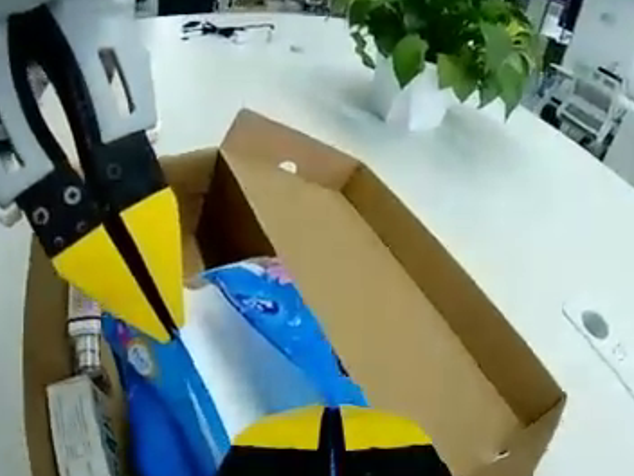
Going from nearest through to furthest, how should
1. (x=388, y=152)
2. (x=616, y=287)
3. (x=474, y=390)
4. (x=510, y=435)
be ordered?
(x=510, y=435)
(x=474, y=390)
(x=616, y=287)
(x=388, y=152)

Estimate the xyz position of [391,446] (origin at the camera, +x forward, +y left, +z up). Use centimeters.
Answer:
(8.0, -1.7, -5.0)

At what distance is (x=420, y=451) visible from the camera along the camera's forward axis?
0.251ft

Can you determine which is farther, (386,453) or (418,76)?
(418,76)

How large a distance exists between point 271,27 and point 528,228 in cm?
84.7

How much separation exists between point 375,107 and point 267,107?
195 millimetres

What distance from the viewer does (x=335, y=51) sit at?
1.021 meters

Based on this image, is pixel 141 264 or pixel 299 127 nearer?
pixel 141 264

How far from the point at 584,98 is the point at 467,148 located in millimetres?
2755

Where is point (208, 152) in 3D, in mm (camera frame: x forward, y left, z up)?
(299, 90, 70)

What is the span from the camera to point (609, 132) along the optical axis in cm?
221.6

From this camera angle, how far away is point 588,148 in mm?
2450

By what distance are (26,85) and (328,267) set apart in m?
0.204

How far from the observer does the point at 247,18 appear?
1.272m

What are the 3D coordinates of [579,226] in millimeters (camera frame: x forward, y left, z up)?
(482, -400, 19)

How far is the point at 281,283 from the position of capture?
0.174 meters

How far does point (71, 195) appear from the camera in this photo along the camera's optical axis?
9.7 centimetres

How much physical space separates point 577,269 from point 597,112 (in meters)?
2.845

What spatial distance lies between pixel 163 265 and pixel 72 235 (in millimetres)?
32

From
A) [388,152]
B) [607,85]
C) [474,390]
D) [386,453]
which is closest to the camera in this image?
[386,453]

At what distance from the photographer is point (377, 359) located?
0.641ft

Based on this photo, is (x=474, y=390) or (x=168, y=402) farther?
(x=474, y=390)

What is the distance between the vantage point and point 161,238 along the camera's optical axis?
4.61 inches
